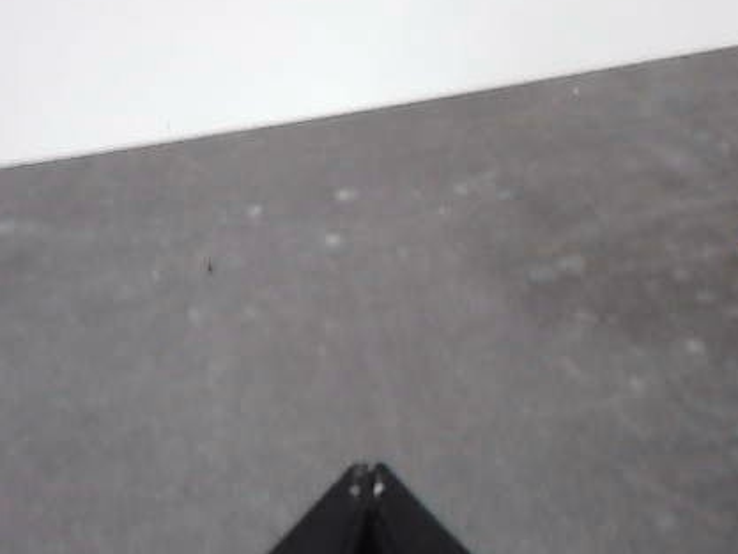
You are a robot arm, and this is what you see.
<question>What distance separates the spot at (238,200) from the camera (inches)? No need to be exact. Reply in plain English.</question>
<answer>Along the camera's viewing axis, the spot at (238,200) is 23 inches out.</answer>
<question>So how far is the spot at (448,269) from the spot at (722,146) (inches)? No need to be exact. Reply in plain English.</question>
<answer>Between the spot at (448,269) and the spot at (722,146), the distance is 10 inches.</answer>
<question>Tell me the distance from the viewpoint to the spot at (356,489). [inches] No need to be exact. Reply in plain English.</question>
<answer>The spot at (356,489) is at a depth of 5 inches.</answer>
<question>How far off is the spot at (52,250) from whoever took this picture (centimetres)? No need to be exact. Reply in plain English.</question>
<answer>Seen from the camera, the spot at (52,250) lies at a depth of 54 centimetres.</answer>
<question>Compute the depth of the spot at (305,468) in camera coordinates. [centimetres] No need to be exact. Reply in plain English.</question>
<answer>Seen from the camera, the spot at (305,468) lies at a depth of 32 centimetres.</answer>
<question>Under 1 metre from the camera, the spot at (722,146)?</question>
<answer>yes</answer>
